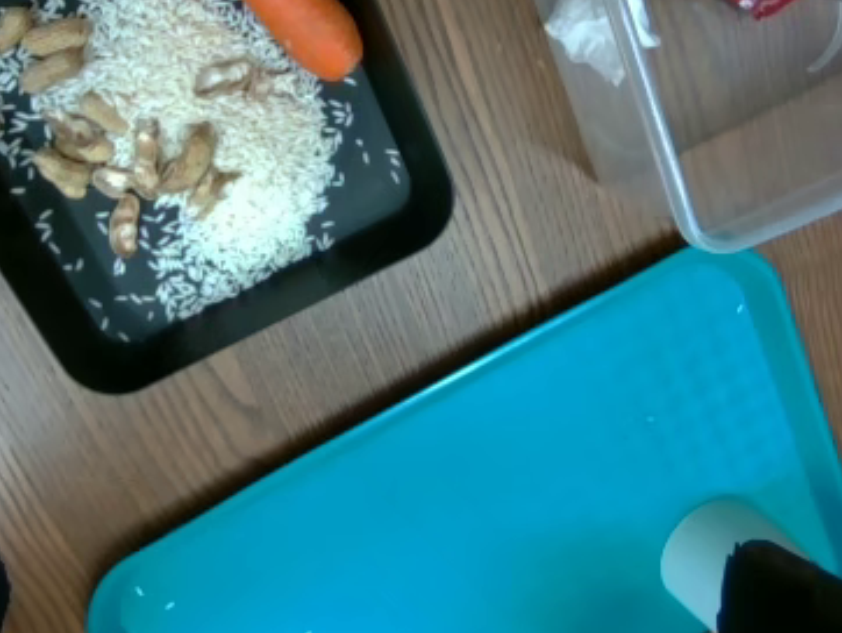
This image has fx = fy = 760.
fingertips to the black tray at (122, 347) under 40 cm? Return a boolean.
True

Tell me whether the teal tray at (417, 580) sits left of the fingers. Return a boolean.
False

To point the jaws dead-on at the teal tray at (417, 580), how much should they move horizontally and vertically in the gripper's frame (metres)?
right: 0.029, then down: 0.258

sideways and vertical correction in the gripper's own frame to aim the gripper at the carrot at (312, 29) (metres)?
left: 0.022, then up: 0.036

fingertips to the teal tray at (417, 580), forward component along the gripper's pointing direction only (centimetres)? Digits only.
24.5

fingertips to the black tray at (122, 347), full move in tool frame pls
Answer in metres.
left: 0.116, then down: 0.105, then forward: 0.242

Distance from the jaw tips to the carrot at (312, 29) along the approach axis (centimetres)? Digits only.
26.0

